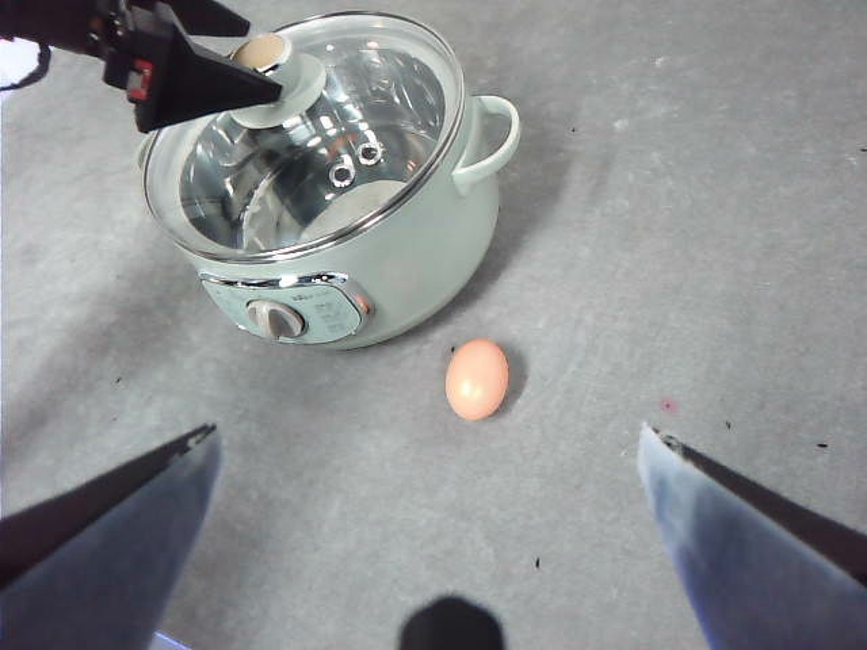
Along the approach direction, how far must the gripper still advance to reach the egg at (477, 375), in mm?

254 mm

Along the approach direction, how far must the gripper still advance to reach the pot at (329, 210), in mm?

418 mm

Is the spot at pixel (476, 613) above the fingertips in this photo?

no

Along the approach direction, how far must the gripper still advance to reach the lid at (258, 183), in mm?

392 mm

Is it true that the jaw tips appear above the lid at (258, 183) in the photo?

no

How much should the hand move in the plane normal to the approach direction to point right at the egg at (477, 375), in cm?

right: 2.3 cm and down: 10.9 cm

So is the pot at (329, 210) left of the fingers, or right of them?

left

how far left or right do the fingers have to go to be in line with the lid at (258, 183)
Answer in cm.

left: 15.1 cm

